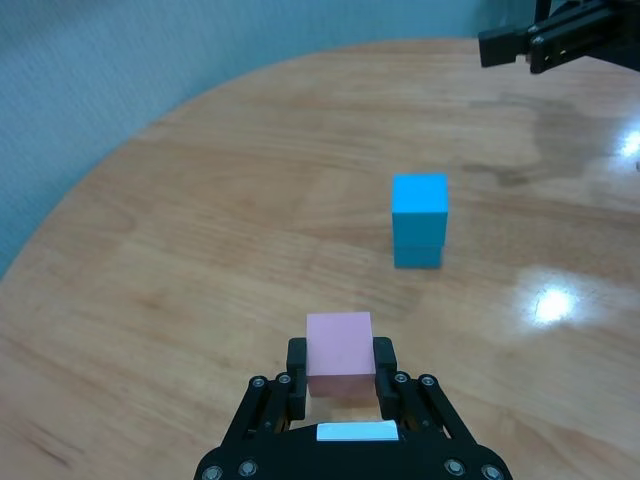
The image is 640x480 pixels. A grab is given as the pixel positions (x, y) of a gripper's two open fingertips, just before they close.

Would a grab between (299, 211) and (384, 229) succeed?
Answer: No

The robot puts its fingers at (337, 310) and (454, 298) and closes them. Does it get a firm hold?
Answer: No

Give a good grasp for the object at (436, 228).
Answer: [[376, 227], [463, 228]]

